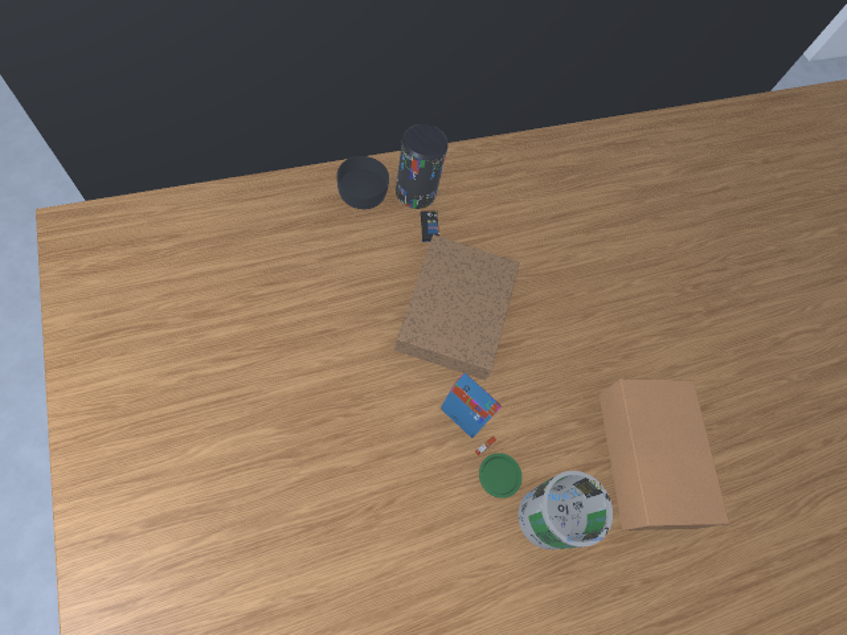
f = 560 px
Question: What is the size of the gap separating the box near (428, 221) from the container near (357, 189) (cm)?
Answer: 6 centimeters

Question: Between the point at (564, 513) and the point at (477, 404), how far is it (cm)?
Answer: 20 centimeters

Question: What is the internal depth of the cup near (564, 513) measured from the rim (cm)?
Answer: 10 centimeters

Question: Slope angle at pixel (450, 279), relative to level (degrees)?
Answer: 0 degrees

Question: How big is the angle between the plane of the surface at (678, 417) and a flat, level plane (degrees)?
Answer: 0 degrees

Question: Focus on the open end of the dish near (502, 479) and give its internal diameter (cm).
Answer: 5 centimeters

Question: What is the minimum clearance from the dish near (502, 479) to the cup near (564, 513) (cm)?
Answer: 1 centimeter

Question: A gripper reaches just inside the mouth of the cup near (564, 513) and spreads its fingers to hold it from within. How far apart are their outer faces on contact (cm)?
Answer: 7 centimeters

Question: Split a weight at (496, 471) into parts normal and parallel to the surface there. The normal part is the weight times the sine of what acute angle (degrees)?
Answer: 90 degrees

